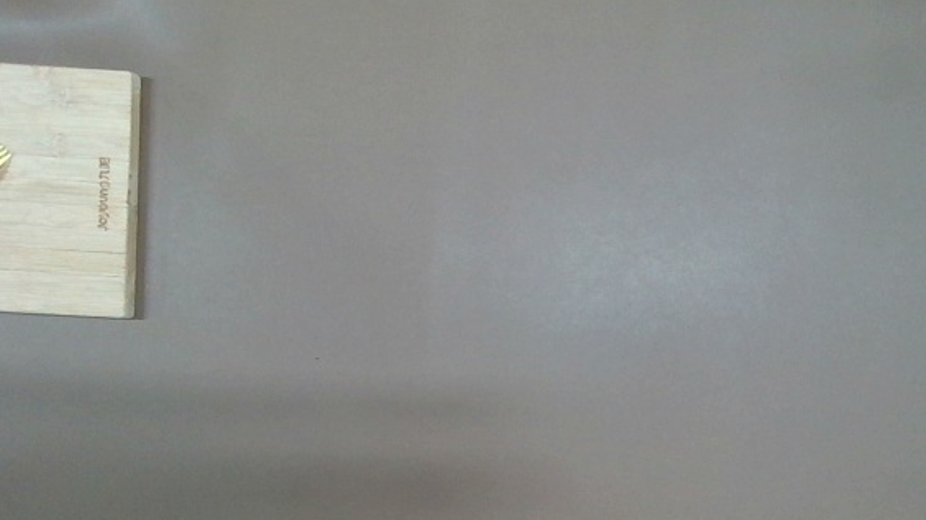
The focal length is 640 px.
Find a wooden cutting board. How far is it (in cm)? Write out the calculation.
Position in the image: (68, 120)
Edges: (63, 314), (70, 70)
Apparent size = √((70 − 63)² + (314 − 70)²) = 244 px
Real size ≈ 23.5 cm
Distance from the camera = focal length × real size / apparent size = 640 × 23.5 / 244 = 61.6 cm
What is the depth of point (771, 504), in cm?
63.8
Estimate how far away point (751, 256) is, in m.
0.624
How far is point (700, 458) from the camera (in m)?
0.637
